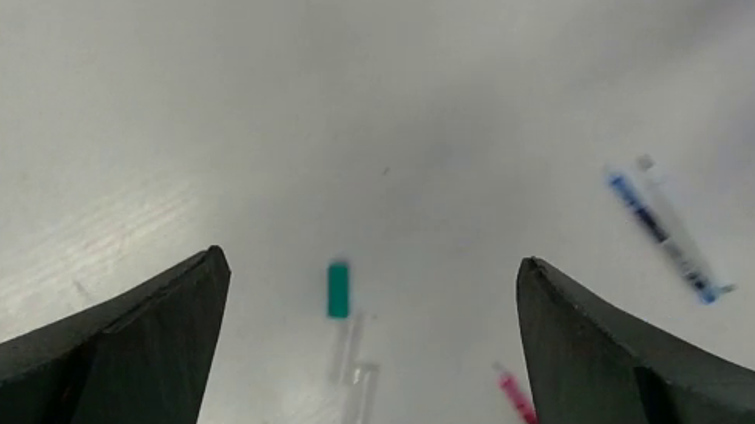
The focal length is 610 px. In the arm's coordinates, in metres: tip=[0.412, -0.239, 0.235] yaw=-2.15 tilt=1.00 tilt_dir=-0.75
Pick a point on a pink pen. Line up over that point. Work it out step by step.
Pink pen: pixel (508, 383)
Where the gripper would land: (292, 260)
Offset right in the picture ≈ 0.136 m
Offset up in the picture ≈ -0.075 m
Picture right, in the arm's axes = (cos(yaw), sin(yaw)) = (cos(-2.15), sin(-2.15)) = (-0.547, -0.837)
Picture up, in the arm's axes = (-sin(yaw), cos(yaw)) = (0.837, -0.547)
Move = offset right · picture right + offset up · picture up = 0.136 · (-0.547, -0.837) + (-0.075) · (0.837, -0.547) = (-0.137, -0.073) m
Goal = tip + move = (0.412, -0.239) + (-0.137, -0.073) = (0.275, -0.312) m
Distance to move = √((-0.137)² + (-0.073)²) = 0.155 m
Lined up before the move (within 0.02 m)? 0.155 ≥ 0.02, so no
